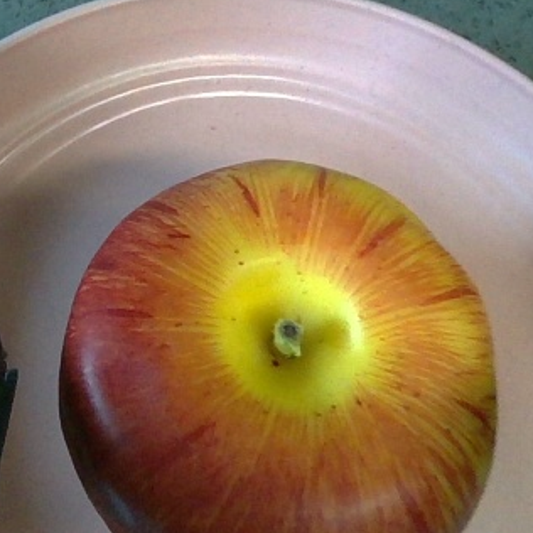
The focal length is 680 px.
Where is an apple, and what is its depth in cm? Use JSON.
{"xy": [277, 387], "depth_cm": 8.8}
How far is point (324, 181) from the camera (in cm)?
10.4
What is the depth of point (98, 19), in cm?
16.4
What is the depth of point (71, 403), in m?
0.092
